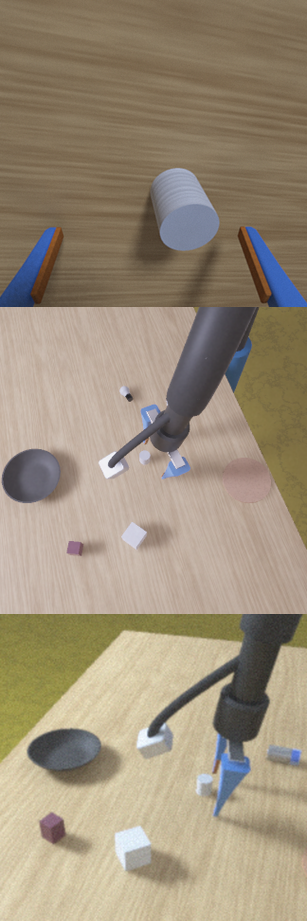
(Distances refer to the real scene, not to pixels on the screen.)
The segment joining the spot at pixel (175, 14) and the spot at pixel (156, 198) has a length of 7 cm.
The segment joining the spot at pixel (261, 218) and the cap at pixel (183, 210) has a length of 6 cm.
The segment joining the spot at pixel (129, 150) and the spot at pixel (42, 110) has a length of 4 cm.
